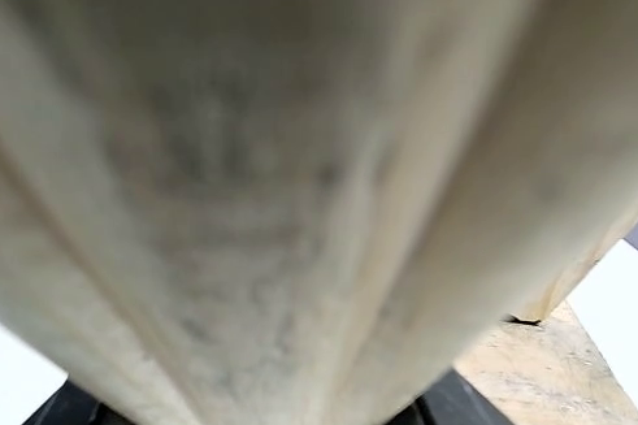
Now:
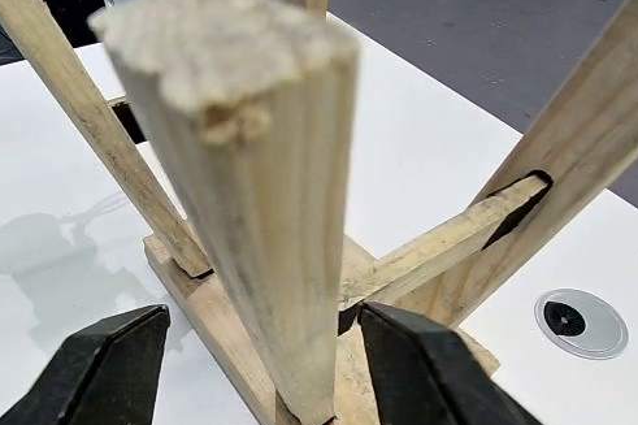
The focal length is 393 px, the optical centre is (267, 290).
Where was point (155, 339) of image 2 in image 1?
on the gripper
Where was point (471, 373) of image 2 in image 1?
on the gripper
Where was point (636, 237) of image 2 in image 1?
out of view
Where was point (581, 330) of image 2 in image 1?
out of view
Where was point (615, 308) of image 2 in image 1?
out of view
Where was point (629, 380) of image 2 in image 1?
out of view
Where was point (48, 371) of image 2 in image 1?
on the gripper
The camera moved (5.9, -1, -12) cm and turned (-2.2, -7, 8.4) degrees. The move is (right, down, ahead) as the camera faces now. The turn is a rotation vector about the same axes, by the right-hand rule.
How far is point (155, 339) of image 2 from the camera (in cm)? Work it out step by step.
In image 1: it moves with the camera, so can't triangulate
Estimated depth ≈ 9.4 cm
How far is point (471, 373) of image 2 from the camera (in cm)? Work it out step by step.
In image 1: it moves with the camera, so can't triangulate
Estimated depth ≈ 6.4 cm
